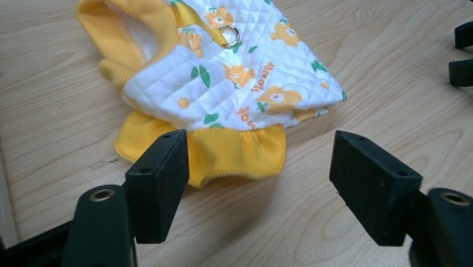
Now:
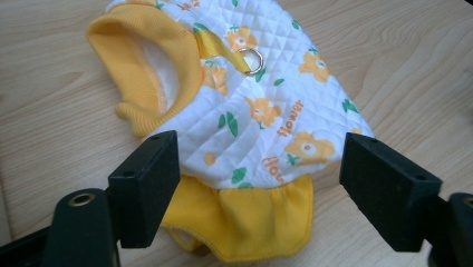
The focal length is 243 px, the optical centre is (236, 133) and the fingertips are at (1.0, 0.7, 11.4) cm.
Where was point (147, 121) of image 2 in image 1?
[127, 73]
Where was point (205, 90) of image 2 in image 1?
[180, 48]
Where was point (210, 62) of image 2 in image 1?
[186, 30]
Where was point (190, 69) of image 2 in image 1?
[167, 34]
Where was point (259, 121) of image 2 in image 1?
[234, 82]
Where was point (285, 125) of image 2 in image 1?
[257, 83]
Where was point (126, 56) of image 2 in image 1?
[113, 33]
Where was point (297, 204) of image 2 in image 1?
[269, 149]
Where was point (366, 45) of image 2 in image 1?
[340, 22]
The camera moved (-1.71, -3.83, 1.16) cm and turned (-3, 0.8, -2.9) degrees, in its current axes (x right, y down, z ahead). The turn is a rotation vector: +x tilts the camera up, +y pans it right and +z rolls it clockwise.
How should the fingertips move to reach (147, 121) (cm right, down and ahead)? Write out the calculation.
In image 1: (127, 73)
Lens distortion: small
Corrected for the turn = (127, 73) rotated by (3, -0.8, 2.9) degrees = (125, 53)
Disparity in y = 53 - 121 = -68 px
Pixels from centre = 53 - 133 = -80 px
Depth = (focal length * move down - pixels from centre * move ahead) / disparity = (243 * (-3.83) - (-80) * 1.16) / (-68) = (-930.69 - (-92.8)) / (-68) = -837.89 / (-68) = 12.3 cm
Right of the camera = (x - centre x) * depth / focal length = (147 - 236) * 12.3 / 243 = -4.5 cm
Down from the camera = (y - centre y) * depth / focal length = (121 - 133) * 12.3 / 243 = -0.6 cm
From the fingertips = (right, down, depth) - fingertips = (-4.5, -0.6, 12.3) - (1.0, 0.7, 11.4) = (-5.5, -1.3, 0.9) cm
Between the fingers? no
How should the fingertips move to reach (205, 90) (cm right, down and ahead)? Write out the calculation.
In image 1: (180, 48)
Lens distortion: small
Corrected for the turn = (180, 48) rotated by (3, -0.8, 2.9) degrees = (180, 30)
Disparity in y = 30 - 90 = -60 px
Pixels from centre = 30 - 133 = -103 px
Depth = (focal length * move down - pixels from centre * move ahead) / disparity = (243 * (-3.83) - (-103) * 1.16) / (-60) = (-930.69 - (-119.48)) / (-60) = -811.21 / (-60) = 13.5 cm
Right of the camera = (x - centre x) * depth / focal length = (205 - 236) * 13.5 / 243 = -1.7 cm
Down from the camera = (y - centre y) * depth / focal length = (90 - 133) * 13.5 / 243 = -2.4 cm
From the fingertips = (right, down, depth) - fingertips = (-1.7, -2.4, 13.5) - (1.0, 0.7, 11.4) = (-2.7, -3.1, 2.1) cm
Between the fingers? no
